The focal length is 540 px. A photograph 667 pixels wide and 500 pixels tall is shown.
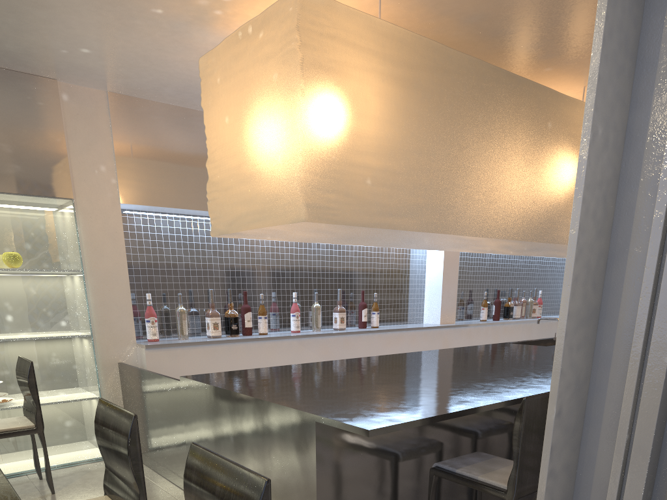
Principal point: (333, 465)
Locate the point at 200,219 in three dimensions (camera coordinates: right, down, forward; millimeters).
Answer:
(-537, -994, 2161)

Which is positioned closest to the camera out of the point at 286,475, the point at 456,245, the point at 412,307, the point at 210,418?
the point at 286,475

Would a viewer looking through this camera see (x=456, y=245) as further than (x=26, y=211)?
Yes

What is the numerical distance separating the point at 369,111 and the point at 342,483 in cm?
83

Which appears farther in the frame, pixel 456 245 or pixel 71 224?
pixel 456 245

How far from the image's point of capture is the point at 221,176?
1.38m

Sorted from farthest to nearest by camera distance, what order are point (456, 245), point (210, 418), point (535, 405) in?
point (456, 245)
point (210, 418)
point (535, 405)

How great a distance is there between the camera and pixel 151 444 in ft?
6.13

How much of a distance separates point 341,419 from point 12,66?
1516mm

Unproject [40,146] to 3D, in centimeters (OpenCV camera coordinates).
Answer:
(-91, -99, 166)

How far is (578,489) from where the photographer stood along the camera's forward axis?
2.20 feet

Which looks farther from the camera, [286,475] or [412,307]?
[412,307]

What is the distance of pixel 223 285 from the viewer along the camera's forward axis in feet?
7.51

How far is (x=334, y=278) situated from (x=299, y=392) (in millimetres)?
1529

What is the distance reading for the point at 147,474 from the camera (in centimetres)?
187

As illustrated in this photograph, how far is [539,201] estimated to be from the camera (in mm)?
1652

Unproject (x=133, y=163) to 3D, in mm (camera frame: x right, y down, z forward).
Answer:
(-687, -1038, 1844)

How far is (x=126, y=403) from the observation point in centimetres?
199

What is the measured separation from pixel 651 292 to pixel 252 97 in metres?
1.09

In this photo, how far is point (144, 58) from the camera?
1.50m

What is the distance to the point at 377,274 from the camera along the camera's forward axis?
2.80 meters

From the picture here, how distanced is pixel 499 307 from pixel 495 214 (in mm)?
1878

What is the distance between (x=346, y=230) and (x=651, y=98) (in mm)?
1323
